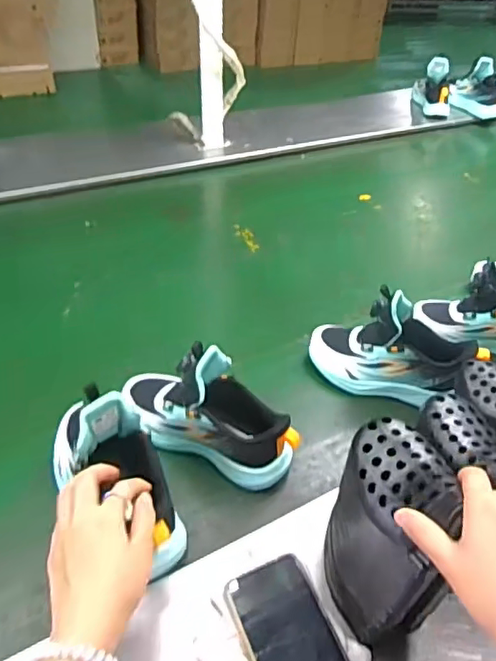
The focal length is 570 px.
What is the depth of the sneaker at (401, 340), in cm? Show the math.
Edge pixels: (313, 329), (423, 405)
True size across the line of sight ≈ 17.7 cm
Size in the image = √((423 - 313)² + (405 - 329)²) = 134 px
Depth = focal length · true size / size in the image = 570 · 17.7 / 134 = 75.3 cm
